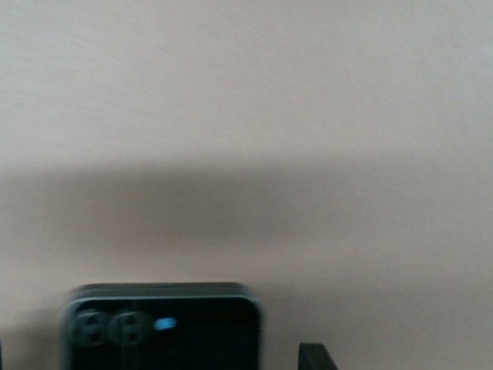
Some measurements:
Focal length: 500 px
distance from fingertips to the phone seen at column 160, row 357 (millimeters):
16
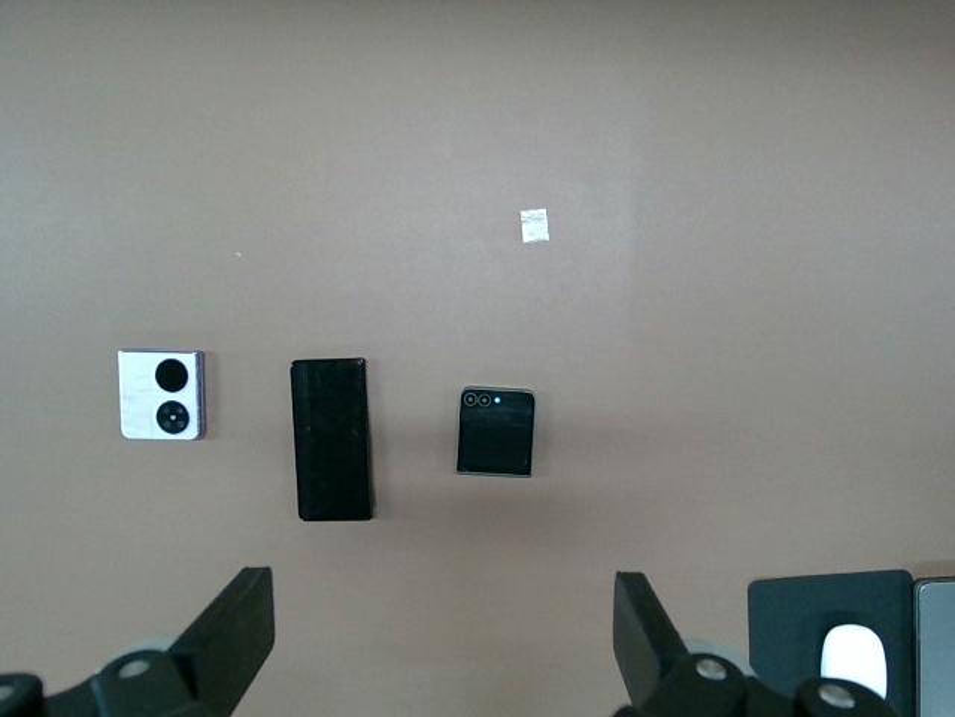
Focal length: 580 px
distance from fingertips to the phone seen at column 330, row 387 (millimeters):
407
